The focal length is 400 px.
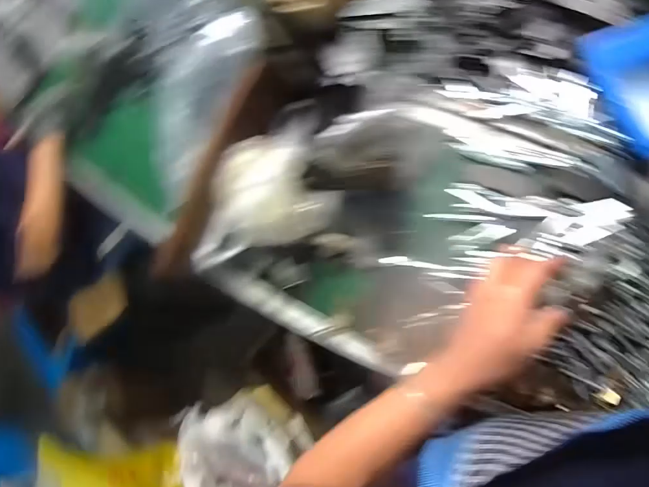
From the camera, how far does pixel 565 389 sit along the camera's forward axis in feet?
1.080

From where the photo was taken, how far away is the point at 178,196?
43.5 cm

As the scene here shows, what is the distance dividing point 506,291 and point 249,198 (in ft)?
0.841

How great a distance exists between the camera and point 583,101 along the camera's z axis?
1.145 feet

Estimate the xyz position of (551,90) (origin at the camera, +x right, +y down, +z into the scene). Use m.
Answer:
(0.244, -0.174, 0.367)

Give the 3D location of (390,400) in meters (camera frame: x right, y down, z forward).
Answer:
(0.050, 0.130, 0.310)

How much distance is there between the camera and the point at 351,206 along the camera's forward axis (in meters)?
0.517

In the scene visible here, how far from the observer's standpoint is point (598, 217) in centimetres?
32.7

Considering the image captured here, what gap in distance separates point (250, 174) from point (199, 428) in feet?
1.921

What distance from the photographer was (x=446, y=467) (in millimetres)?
213

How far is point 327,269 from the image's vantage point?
439mm

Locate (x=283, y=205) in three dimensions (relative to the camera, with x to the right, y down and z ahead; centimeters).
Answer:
(-4.2, -3.8, 39.8)

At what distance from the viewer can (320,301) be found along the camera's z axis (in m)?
0.436

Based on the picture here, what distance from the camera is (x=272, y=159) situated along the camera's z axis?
0.396 m
